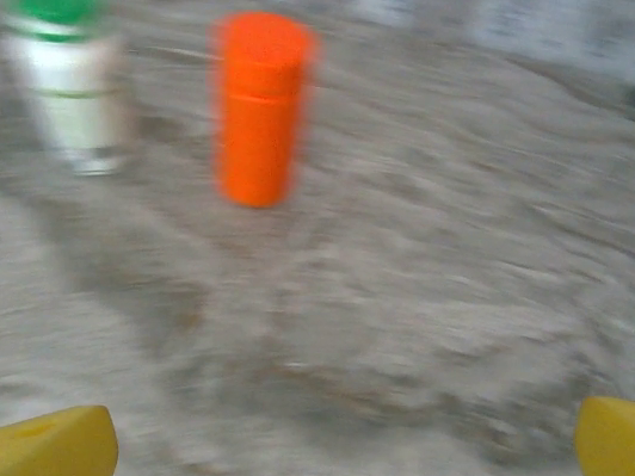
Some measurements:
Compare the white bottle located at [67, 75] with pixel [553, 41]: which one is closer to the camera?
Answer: The white bottle located at [67, 75]
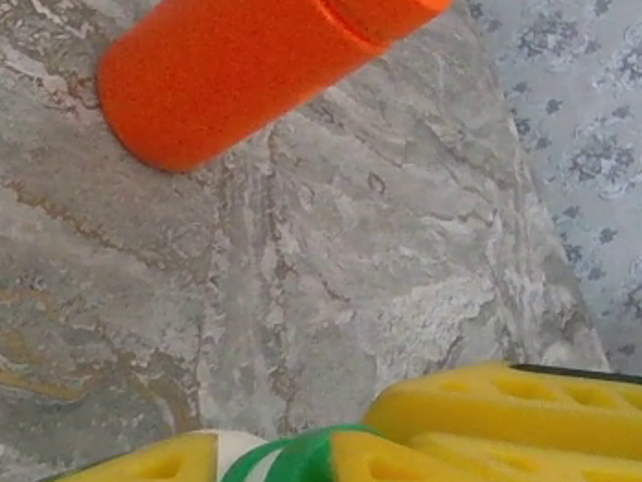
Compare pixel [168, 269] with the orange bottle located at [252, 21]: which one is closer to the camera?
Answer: The orange bottle located at [252, 21]
